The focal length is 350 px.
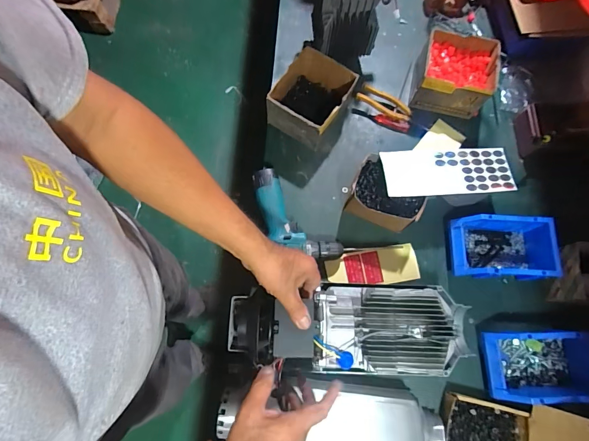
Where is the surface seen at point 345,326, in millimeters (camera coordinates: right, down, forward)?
(74, 155, 506)

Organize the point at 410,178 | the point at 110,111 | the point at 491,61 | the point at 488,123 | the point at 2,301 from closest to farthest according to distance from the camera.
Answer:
the point at 2,301
the point at 110,111
the point at 410,178
the point at 491,61
the point at 488,123

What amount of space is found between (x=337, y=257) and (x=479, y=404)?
0.362m

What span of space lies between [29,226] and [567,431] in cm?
78.2

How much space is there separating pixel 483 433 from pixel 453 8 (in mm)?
943

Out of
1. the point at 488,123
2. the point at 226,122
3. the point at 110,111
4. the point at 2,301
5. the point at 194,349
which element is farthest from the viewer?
the point at 226,122

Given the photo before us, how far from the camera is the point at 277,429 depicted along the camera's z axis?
16.51 inches

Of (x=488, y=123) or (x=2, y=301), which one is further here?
(x=488, y=123)

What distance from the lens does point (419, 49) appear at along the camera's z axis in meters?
0.825

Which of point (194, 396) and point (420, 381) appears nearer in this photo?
point (420, 381)

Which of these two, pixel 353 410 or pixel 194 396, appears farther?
pixel 194 396

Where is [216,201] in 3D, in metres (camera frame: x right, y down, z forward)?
(-0.093, -0.022, 0.412)

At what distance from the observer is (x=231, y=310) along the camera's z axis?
57.9 cm

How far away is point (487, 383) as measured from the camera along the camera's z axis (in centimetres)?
64.0

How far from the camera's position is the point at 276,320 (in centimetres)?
50.1

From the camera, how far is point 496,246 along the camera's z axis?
2.384 feet

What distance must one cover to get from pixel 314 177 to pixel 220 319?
0.821 metres

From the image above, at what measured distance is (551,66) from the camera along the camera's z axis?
821mm

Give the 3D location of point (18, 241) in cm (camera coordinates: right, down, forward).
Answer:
(-15.8, 1.2, 19.8)

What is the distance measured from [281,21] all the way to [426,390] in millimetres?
917

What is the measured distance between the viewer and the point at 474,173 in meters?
0.686

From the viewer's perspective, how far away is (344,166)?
76.5cm

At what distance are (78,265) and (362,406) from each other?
20.21 inches
